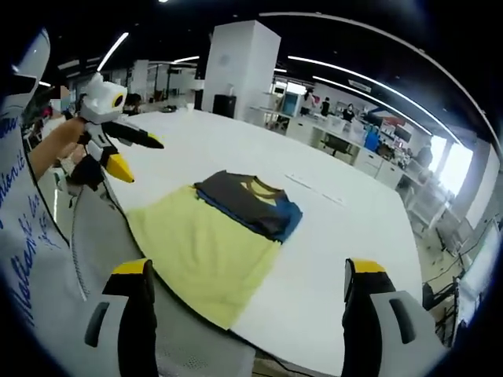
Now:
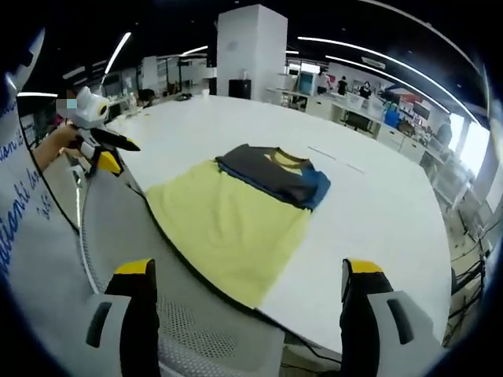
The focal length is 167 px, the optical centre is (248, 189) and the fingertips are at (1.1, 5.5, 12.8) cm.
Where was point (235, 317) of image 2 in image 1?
[208, 336]
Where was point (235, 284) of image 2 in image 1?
[209, 307]
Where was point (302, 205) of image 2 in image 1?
[273, 237]
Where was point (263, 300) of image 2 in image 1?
[237, 322]
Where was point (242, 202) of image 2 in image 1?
[217, 230]
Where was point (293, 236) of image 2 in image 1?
[264, 266]
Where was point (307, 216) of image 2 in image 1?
[277, 248]
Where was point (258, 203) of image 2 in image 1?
[232, 232]
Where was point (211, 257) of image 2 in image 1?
[187, 281]
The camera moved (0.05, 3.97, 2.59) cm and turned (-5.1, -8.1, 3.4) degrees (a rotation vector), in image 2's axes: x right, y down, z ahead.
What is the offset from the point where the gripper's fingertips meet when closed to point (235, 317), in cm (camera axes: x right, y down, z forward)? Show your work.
Same point in image 1: (208, 336)
Lens distortion: too large to triangulate
Depth ≈ 19.4 cm
Right of the camera ≈ -1.9 cm
Down from the camera ≈ 19.2 cm
Offset = (right, down, depth) − fingertips = (-1.9, 19.2, 19.4) − (1.1, 5.5, 12.8) = (-3.0, 13.7, 6.6) cm
If I closed now, would that point be between the fingertips? no
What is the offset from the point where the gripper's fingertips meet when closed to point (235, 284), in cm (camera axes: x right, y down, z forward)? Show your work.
Same point in image 1: (209, 307)
Lens distortion: too large to triangulate
Depth ≈ 23.4 cm
Right of the camera ≈ -2.0 cm
Down from the camera ≈ 15.2 cm
Offset = (right, down, depth) − fingertips = (-2.0, 15.2, 23.4) − (1.1, 5.5, 12.8) = (-3.1, 9.7, 10.6) cm
If I closed now, would that point be between the fingertips? no
